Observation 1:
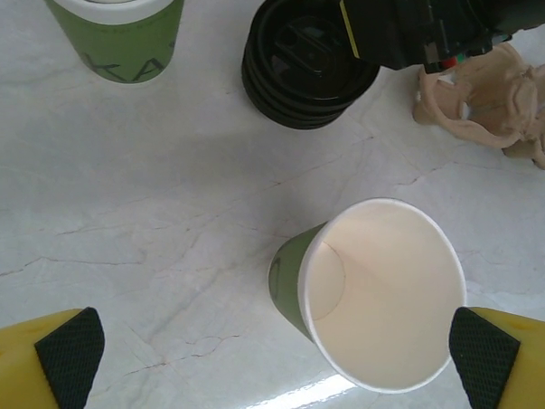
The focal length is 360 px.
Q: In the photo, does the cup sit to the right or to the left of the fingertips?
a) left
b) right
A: b)
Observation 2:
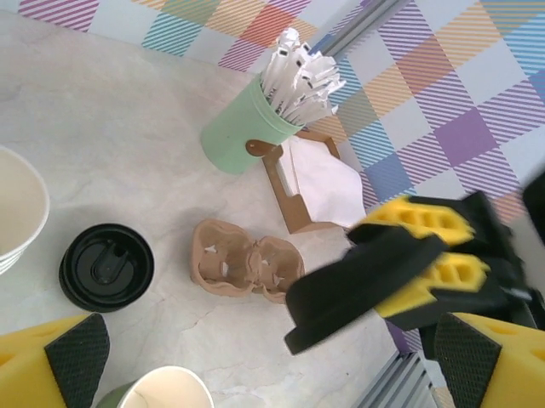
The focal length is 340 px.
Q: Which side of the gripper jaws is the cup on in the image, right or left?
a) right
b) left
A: b)
